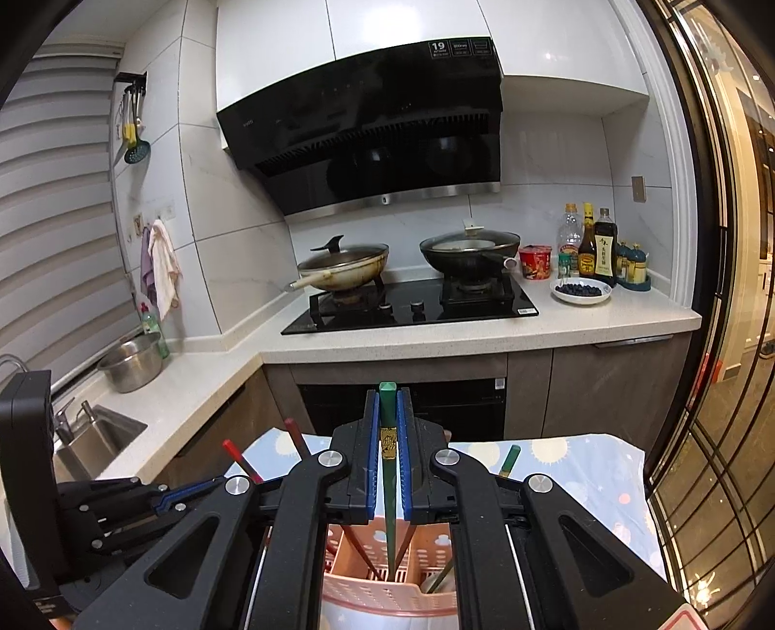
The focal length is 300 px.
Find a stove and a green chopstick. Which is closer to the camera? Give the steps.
Stove: at (493, 294), depth ≈ 86.9 cm
Green chopstick: at (388, 429), depth ≈ 11.4 cm
Comparison: 11.4 < 86.9
Answer: green chopstick
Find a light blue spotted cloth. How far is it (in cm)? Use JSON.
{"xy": [598, 469], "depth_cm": 33.3}
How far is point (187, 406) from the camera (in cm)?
56.9
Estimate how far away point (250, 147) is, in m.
0.801
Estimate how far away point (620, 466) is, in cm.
32.1
